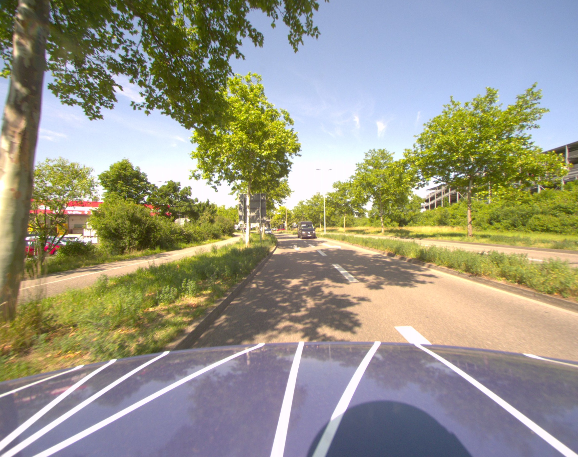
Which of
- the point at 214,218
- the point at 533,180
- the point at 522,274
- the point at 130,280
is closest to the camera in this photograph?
the point at 522,274

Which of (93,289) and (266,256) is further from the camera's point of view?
(266,256)

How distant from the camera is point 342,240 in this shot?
21.5m

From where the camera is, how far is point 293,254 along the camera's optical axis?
45.7 feet

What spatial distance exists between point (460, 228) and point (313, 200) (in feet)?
122

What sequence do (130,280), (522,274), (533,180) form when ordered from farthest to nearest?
(533,180)
(130,280)
(522,274)

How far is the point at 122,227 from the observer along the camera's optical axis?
15222 millimetres

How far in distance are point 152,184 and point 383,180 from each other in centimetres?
3213

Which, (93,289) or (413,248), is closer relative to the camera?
(93,289)

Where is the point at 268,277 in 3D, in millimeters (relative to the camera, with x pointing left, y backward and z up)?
(665, -7960, -1710)

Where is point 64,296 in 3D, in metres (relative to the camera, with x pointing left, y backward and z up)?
(5.27, -5.67, -1.61)

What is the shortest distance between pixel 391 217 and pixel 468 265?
59389 millimetres

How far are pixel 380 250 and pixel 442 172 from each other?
1139 centimetres

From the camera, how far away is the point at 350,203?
48.5 meters

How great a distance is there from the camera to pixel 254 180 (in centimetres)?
1733

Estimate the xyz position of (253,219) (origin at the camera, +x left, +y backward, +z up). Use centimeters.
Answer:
(354, -2385, 89)

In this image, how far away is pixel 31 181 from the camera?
9612mm

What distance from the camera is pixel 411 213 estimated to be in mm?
70476

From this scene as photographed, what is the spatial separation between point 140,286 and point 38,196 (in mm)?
7465

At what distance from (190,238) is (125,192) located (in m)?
9.06

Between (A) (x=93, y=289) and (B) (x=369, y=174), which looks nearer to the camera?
(A) (x=93, y=289)

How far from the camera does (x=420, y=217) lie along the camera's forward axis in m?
56.8

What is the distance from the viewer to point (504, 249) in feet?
41.1
